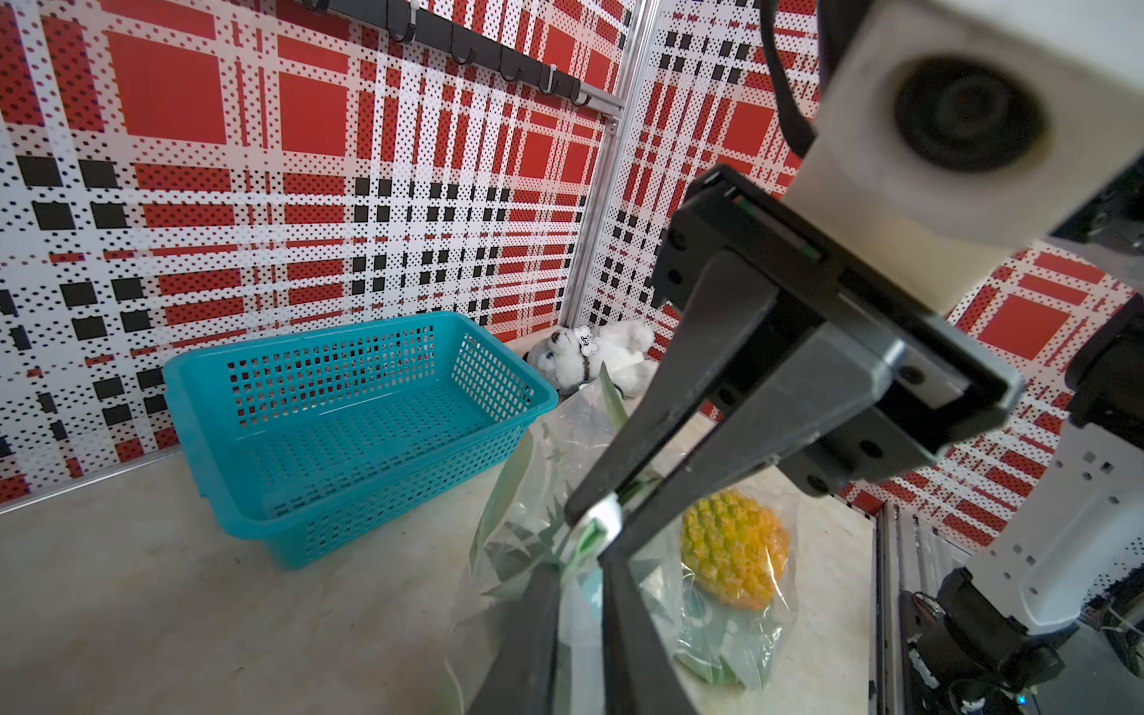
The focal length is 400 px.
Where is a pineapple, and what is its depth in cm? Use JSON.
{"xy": [733, 534], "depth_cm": 43.4}
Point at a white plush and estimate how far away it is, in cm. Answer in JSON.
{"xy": [614, 346], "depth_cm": 71.4}
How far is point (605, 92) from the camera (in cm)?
77.5
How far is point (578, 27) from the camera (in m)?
0.66
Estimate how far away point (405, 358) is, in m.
0.61
